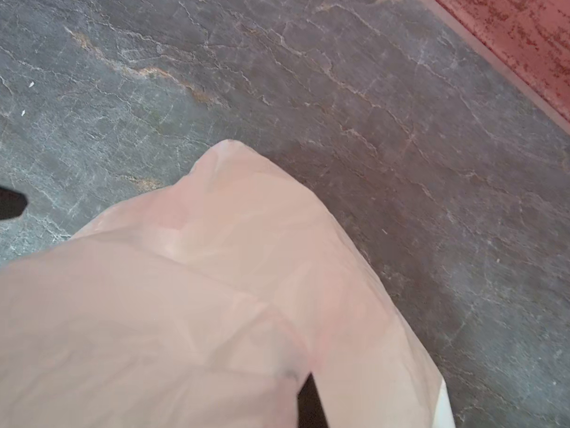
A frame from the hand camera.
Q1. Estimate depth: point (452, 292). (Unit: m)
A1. 0.303 m.

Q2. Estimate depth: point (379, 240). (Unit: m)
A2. 0.309 m.

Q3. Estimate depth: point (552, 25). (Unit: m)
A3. 0.300 m.

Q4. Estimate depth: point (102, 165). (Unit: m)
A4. 0.311 m.

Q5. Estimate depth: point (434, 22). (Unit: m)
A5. 0.349 m.

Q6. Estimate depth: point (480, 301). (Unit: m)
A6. 0.302 m.

